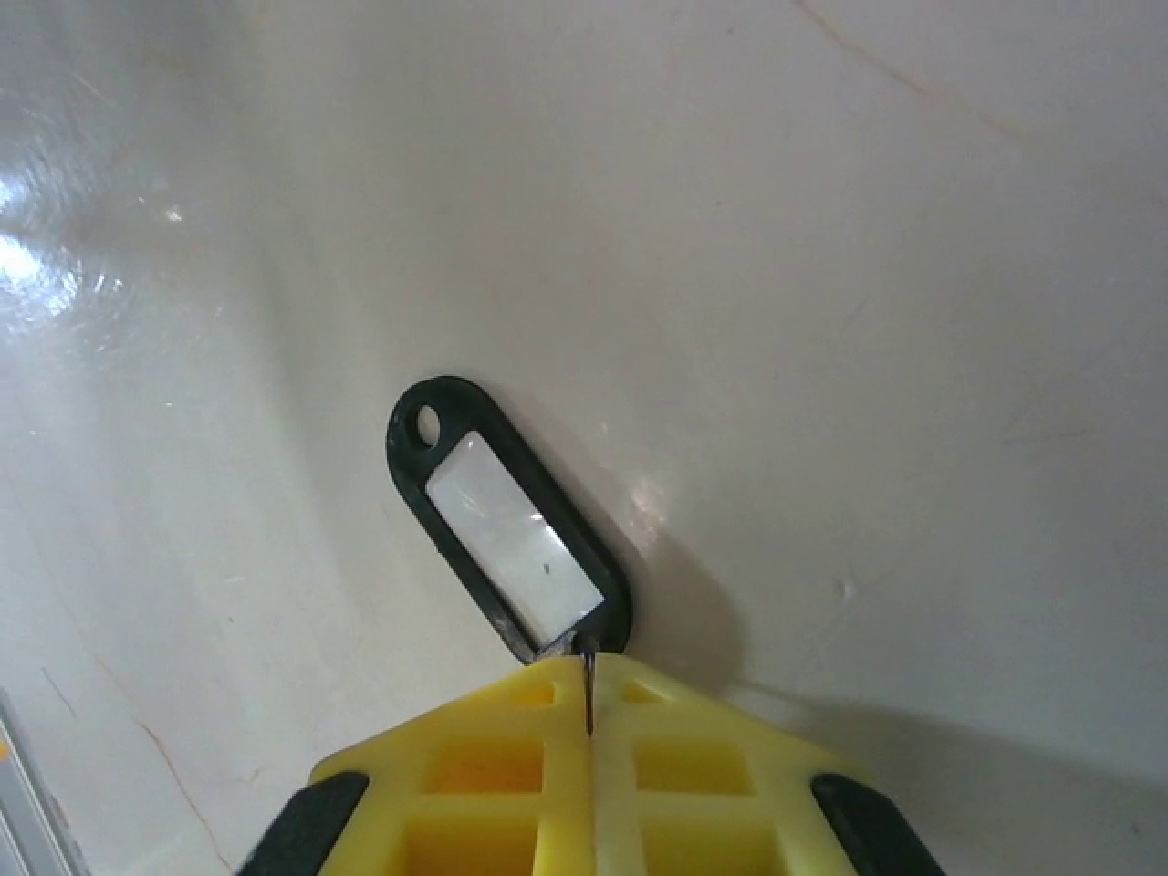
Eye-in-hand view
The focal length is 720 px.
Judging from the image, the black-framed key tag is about 4.5 centimetres long.
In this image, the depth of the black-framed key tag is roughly 10.2 centimetres.
